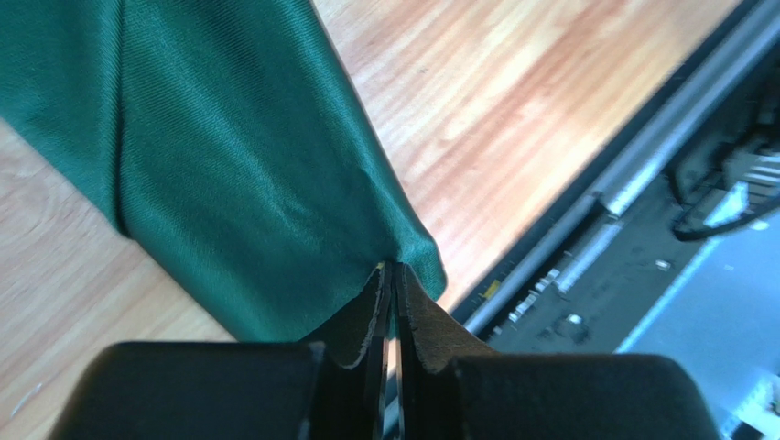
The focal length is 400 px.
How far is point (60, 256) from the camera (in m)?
0.121
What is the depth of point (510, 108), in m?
0.181
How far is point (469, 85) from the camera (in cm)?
16.7
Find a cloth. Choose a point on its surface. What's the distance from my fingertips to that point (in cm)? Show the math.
Where the fingertips would meet: at (393, 272), depth ≈ 14.9 cm
Cloth: at (182, 101), depth ≈ 12.2 cm
Forward = object depth − fingertip depth = 12.2 − 14.9 = -2.7 cm
Right of the fingertips ≈ -6.5 cm
Down from the fingertips ≈ -5.6 cm
Straight-line distance = √(forward² + right² + down²) = √((-2.7)² + (-6.5)² + (-5.6)²) = 9.0 cm
